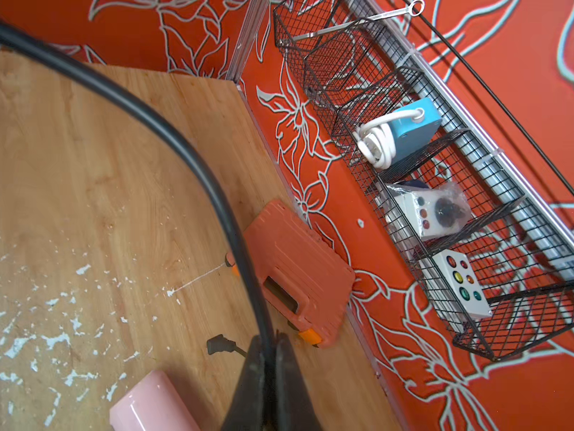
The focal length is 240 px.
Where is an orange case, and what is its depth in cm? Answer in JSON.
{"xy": [297, 264], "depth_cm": 51.9}
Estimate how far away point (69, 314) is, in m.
0.36
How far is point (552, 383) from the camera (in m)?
0.36
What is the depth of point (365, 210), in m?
0.55
